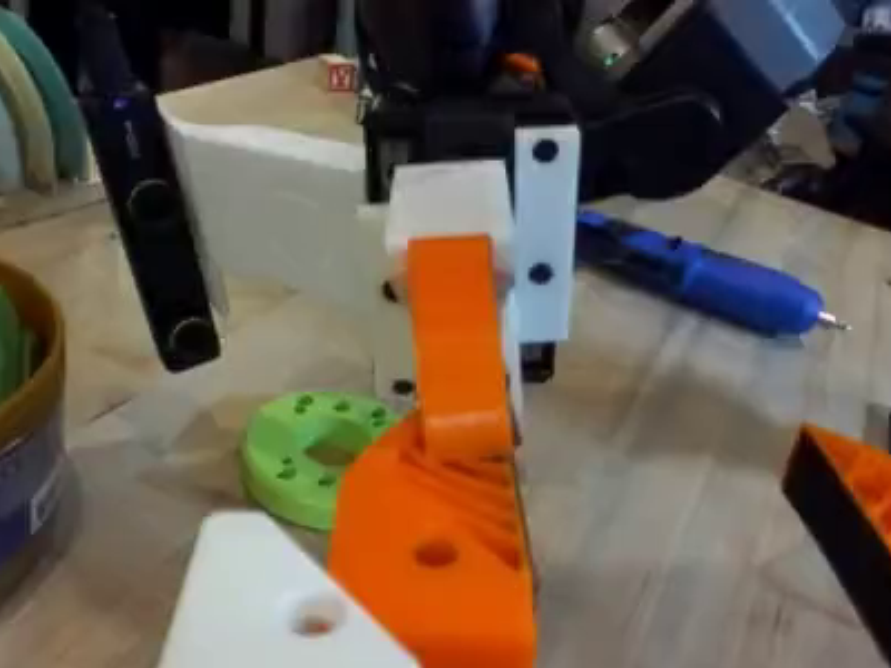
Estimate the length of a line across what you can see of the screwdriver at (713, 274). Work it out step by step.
True span ≈ 4.5 cm
Endpoints: (701, 311), (720, 254)
Apparent span = √((720 - 701)² + (311 - 254)²) = 60 px
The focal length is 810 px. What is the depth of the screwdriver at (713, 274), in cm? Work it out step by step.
Depth = focal length · true span / apparent span = 810 · 4.5 / 60 = 60.8 cm
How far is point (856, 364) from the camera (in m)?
0.61
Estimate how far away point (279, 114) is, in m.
0.82
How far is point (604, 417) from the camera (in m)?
0.49
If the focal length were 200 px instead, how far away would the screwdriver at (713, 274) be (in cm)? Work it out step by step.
Depth = focal length · true span / apparent span = 200 · 4.5 / 60 = 15.0 cm
